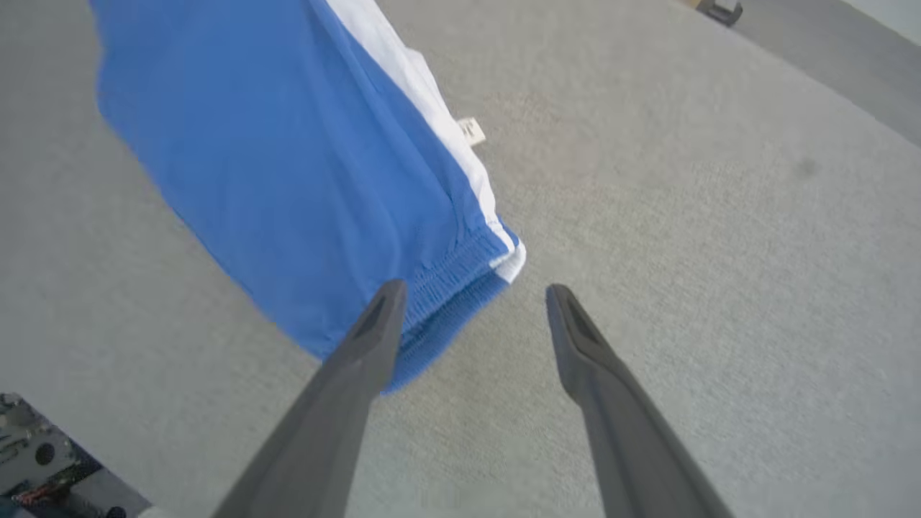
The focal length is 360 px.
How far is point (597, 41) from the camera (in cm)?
24.9
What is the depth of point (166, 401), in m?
0.195
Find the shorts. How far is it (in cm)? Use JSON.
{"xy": [287, 166], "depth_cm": 19.4}
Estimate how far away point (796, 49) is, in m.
0.711
